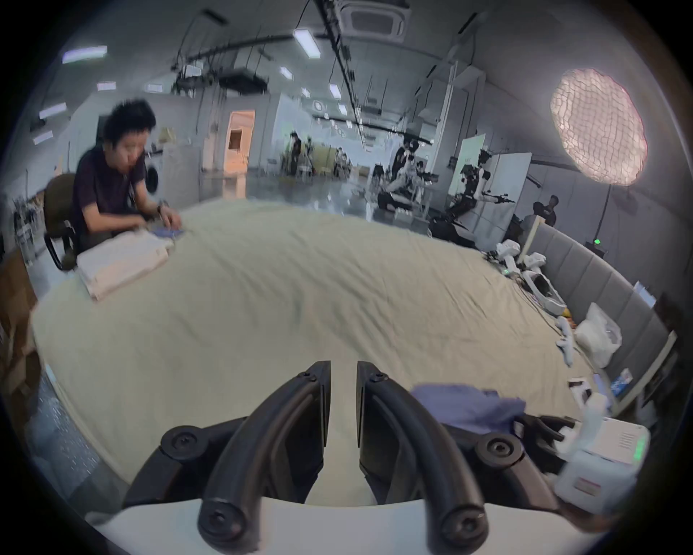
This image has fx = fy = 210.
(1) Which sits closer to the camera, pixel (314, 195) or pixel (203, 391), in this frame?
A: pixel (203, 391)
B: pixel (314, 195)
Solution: A: pixel (203, 391)
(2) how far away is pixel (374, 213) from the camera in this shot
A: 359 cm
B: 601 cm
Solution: A: 359 cm
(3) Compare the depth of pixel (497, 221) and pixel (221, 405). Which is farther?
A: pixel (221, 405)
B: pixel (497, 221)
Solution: B: pixel (497, 221)
